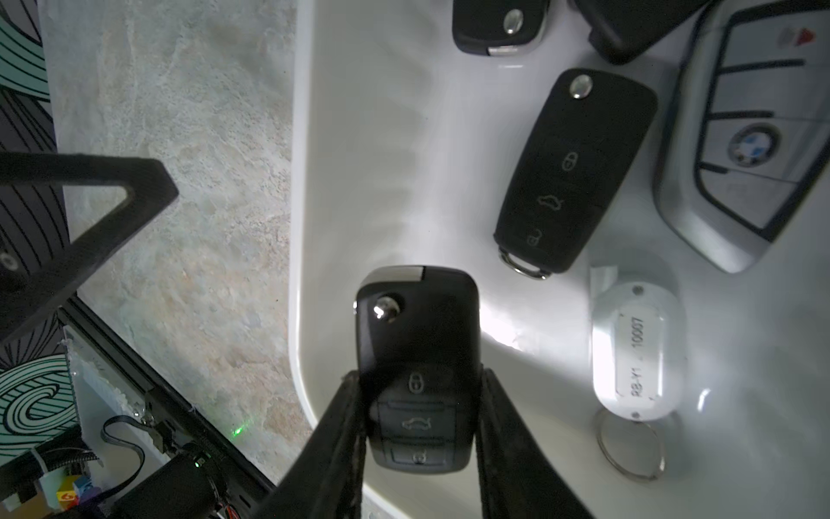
Q: Of the white tag and the black car key at x=417, y=342, which sits deeper in the scene?
A: white tag
Q: What's the overall length of the white tag? (Unit: m) Just the number.
A: 0.054
Q: Estimate the camera's range to the silver key at x=754, y=134. (Unit: m) Just the number.
A: 0.085
